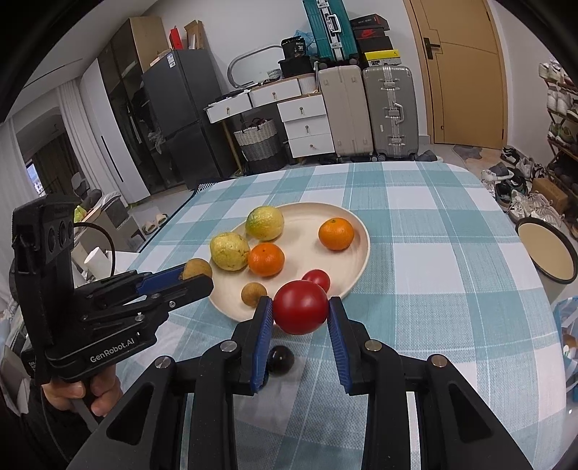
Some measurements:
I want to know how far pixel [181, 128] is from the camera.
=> Roughly 175.5 centimeters from the viewpoint.
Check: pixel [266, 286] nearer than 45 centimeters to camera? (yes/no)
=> yes
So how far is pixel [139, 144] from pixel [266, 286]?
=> My estimate is 308.0 centimeters.
